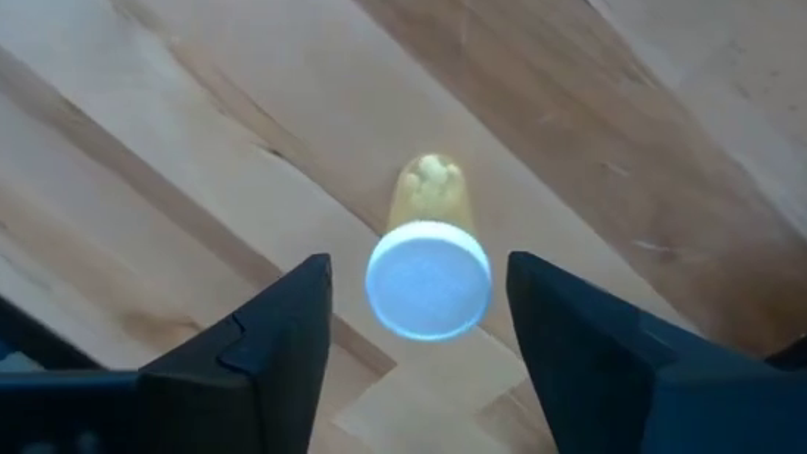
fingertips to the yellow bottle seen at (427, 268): 14 millimetres.
